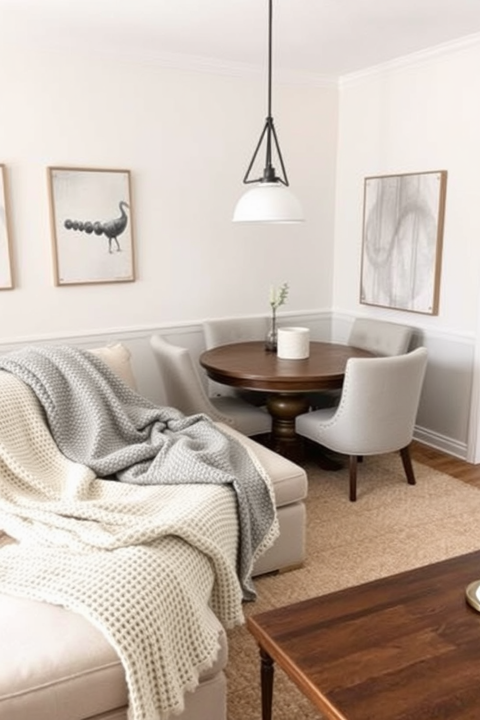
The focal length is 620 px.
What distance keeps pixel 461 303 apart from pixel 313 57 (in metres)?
1.77

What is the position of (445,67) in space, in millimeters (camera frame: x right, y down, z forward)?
(1197, -1707, 3641)

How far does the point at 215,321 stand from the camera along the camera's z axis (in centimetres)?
409

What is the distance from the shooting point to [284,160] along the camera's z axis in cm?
431

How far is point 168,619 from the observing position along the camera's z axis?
162cm

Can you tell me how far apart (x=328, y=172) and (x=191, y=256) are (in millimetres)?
1244

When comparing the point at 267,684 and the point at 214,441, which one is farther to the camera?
the point at 214,441

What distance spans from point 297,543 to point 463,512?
3.42ft

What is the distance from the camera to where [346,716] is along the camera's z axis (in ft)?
4.20

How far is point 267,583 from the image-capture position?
253cm

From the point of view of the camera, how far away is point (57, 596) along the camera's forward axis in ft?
5.32

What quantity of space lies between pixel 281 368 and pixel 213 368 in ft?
1.21

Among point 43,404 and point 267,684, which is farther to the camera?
point 43,404

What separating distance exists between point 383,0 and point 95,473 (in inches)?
97.0

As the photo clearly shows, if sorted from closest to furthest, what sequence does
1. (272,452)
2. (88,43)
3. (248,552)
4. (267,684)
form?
(267,684) → (248,552) → (272,452) → (88,43)

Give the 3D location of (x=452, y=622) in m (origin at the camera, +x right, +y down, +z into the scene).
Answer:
(0.54, 0.67, 1.59)

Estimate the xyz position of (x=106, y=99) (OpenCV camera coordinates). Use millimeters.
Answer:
(-787, -1530, 3676)

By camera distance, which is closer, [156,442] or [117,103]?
[156,442]

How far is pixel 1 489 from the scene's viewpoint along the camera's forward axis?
7.14 feet

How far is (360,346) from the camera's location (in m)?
4.11

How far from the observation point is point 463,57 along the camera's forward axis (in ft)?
11.6

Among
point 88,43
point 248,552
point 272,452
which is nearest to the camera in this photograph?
point 248,552

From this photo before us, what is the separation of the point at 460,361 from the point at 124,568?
2716 mm
